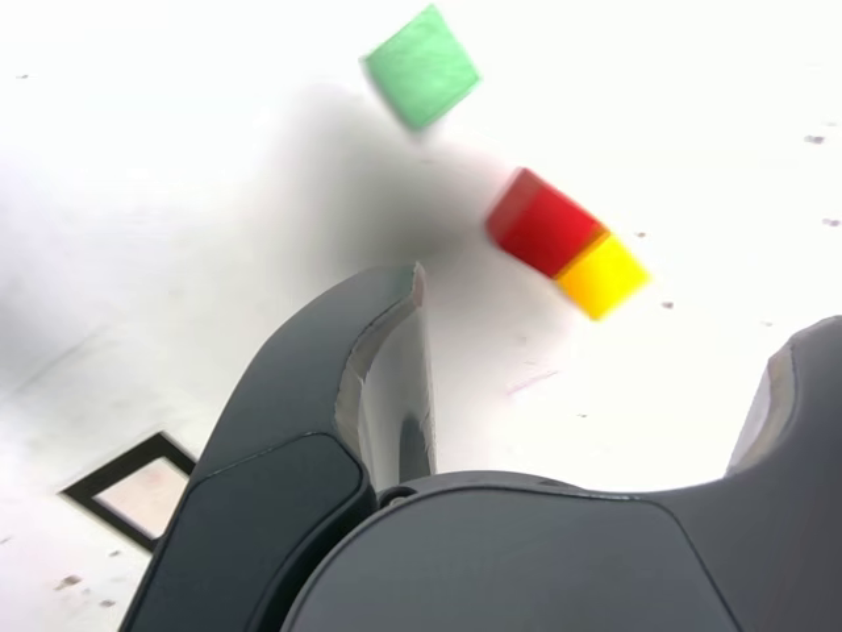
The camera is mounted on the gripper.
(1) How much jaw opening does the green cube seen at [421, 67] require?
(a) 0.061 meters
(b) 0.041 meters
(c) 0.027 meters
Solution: b
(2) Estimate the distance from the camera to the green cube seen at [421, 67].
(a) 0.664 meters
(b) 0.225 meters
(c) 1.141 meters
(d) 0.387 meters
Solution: b
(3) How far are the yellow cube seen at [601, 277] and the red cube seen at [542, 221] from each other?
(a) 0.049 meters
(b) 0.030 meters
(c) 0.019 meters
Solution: a
